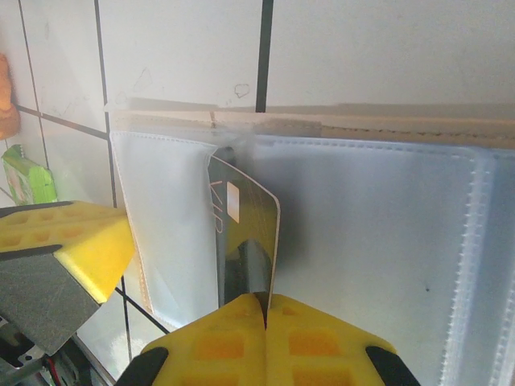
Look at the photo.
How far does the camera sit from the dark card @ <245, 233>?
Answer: 3.9 inches
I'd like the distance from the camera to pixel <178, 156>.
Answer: 4.9 inches
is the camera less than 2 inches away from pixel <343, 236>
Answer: No
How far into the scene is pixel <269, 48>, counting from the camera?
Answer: 3.6 inches
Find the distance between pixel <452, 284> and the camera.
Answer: 2.9 inches
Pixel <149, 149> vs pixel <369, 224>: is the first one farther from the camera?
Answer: Yes
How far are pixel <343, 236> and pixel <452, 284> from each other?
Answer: 1.1 inches
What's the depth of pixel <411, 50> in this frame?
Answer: 2.7 inches
